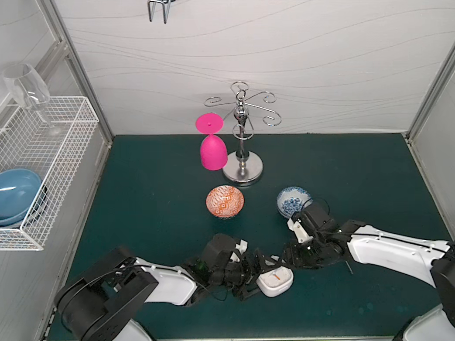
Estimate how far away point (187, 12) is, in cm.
88.7
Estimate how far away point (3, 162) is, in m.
0.686
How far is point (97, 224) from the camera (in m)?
1.031
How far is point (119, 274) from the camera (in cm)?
51.8
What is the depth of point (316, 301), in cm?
84.4
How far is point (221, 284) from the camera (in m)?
0.759
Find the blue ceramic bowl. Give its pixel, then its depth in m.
(5, 198), 0.627 m
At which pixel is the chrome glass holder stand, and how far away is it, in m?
(243, 167), 1.114 m
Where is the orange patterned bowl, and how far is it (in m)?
(226, 201), 1.023 m
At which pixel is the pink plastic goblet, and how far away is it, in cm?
(215, 153), 92.5 cm
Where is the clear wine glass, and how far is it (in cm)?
(32, 93), 70.8 cm
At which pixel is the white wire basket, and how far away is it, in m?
(8, 192), 0.631 m
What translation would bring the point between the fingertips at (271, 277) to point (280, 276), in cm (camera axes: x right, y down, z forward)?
2.2, 0.0, 0.6
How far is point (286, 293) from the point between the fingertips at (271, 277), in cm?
5.9
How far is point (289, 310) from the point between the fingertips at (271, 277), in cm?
9.4
